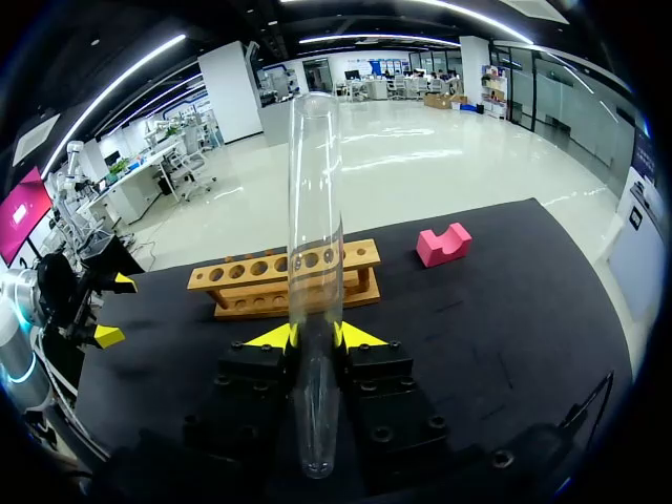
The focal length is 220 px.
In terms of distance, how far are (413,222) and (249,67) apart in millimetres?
5032

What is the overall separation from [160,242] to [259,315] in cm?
241.8

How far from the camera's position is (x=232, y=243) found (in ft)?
5.730

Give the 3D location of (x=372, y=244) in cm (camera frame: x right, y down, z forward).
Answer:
(5.6, 0.0, 24.5)

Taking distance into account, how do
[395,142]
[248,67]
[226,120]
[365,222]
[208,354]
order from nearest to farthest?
[208,354]
[365,222]
[395,142]
[248,67]
[226,120]

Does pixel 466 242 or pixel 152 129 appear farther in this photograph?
pixel 152 129

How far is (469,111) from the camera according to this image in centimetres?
407.1

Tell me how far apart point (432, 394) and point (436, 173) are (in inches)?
94.28

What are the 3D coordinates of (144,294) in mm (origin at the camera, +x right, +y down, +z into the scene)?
(-386, 109, 359)

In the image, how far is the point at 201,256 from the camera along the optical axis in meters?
1.683

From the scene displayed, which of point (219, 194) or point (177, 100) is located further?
point (177, 100)

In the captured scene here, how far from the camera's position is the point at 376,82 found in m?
4.786

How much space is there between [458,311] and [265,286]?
0.271 m

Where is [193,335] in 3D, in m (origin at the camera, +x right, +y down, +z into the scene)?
(-0.199, 0.141, 0.281)

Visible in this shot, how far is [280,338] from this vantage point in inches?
3.59

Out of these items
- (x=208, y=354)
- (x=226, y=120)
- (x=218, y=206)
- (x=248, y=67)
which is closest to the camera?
(x=208, y=354)

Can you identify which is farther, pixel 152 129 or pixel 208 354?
pixel 152 129

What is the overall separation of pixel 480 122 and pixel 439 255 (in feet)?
17.277

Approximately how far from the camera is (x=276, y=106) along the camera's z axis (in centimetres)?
303.4

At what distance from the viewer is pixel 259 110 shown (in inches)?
119.82

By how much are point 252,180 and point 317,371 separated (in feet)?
9.176

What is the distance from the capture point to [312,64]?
4.496m

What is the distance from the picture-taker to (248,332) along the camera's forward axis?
0.912 feet
